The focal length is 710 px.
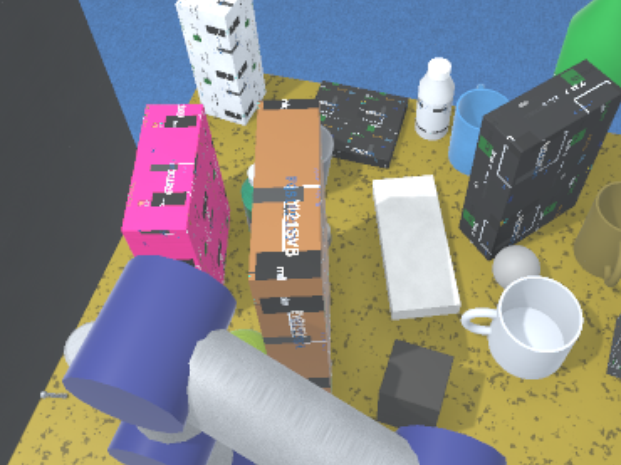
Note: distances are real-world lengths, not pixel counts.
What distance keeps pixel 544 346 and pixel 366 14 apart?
5.048 ft

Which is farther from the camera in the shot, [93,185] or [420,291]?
[93,185]

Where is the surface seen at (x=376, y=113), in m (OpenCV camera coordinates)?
(0.095, -0.171, 1.004)

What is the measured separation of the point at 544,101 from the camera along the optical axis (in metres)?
0.74

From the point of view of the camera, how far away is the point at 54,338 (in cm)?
123.8

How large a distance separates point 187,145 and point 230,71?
232 millimetres

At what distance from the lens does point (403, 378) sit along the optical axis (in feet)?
2.37

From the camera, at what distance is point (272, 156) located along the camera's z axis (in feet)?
2.00

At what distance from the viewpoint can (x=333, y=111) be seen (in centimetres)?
101.0

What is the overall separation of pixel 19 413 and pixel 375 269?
2.154 ft

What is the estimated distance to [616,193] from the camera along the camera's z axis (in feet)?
2.74

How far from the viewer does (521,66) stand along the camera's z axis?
78.15 inches

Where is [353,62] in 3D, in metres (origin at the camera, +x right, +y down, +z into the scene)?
(0.124, -0.491, 2.022)

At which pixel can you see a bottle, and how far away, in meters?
(435, 99), 0.928 meters

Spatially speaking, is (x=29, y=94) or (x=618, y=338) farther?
(x=29, y=94)

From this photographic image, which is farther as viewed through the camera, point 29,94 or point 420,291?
point 29,94

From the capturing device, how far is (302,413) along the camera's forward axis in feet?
1.51

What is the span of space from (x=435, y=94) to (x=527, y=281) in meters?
0.28

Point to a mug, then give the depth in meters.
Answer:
[532,323], 0.839 meters
